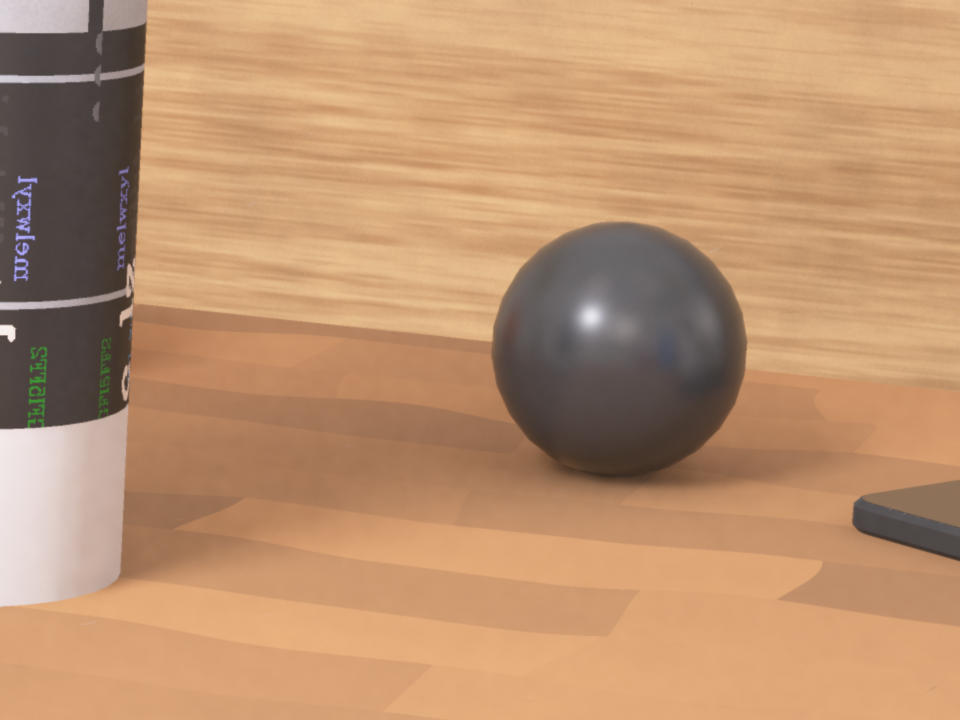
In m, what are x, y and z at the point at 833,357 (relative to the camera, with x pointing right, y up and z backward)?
(0.117, 0.001, -1.371)

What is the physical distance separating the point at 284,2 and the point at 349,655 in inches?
21.28

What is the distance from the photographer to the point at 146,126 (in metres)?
1.416

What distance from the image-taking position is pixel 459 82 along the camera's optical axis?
138.6cm

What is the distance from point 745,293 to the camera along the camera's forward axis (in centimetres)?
137.5

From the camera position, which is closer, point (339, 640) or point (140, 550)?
point (339, 640)

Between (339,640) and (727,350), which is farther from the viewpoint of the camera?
(727,350)

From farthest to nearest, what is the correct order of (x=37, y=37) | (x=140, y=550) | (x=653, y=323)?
(x=653, y=323) → (x=140, y=550) → (x=37, y=37)

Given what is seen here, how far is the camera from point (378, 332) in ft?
4.142

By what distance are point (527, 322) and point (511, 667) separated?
18.5 centimetres

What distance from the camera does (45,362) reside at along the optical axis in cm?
90.6

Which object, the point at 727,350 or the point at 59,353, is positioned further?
the point at 727,350

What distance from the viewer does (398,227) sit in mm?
1400

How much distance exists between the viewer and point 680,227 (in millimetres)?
1377

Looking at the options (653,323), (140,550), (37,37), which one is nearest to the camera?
(37,37)

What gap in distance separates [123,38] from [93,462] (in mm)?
95

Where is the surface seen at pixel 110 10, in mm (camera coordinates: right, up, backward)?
(-81, 76, -901)

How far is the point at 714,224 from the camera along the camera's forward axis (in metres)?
1.374

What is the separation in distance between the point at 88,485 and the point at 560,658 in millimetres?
113

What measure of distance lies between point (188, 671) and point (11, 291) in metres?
0.095

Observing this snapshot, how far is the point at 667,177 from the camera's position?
1375 millimetres

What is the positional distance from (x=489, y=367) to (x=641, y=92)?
7.30 inches

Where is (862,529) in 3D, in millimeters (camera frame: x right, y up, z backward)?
(96, -42, -1033)
